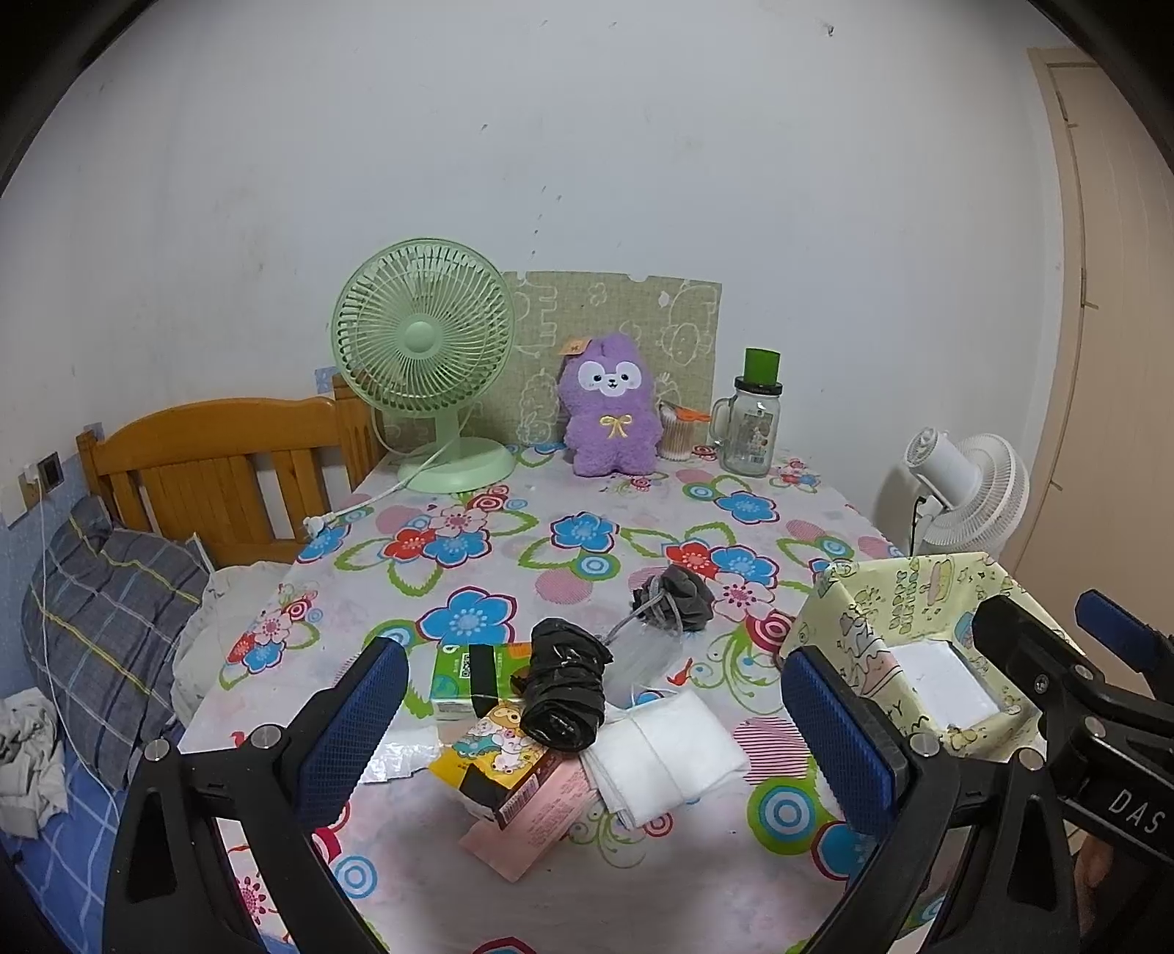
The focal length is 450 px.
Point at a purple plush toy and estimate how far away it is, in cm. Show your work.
Location: (605, 385)
Endpoints: (569, 411), (652, 400)
Size in pixels = √((652 − 569)² + (411 − 400)²) = 84 px
True size ≈ 12.1 cm
Distance from the camera = focal length × true size ÷ size in pixels = 450 × 12.1 ÷ 84 = 64.8 cm
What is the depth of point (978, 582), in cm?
28.6
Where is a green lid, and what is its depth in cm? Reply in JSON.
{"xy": [760, 362], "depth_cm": 58.7}
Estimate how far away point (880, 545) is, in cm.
48.5
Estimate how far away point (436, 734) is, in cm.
24.8
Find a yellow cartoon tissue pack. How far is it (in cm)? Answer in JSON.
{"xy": [495, 766], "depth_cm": 21.3}
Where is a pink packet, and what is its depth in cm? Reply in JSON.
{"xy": [515, 846], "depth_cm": 19.0}
